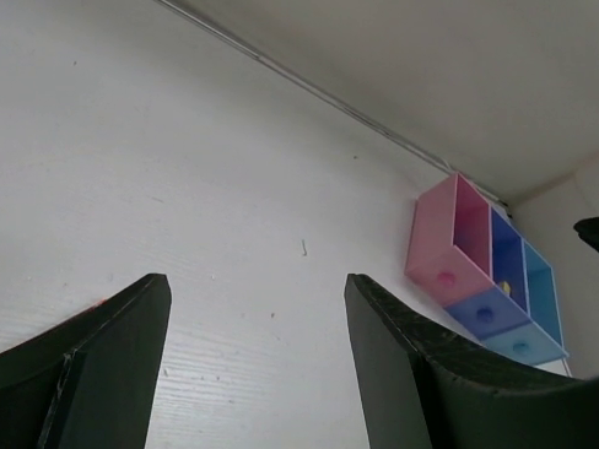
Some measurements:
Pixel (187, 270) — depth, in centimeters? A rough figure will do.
Roughly 39 cm

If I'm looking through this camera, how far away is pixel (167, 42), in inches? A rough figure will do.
Roughly 20 in

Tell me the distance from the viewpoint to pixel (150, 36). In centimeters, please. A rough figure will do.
Roughly 50 cm

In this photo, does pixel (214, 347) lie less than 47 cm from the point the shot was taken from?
Yes

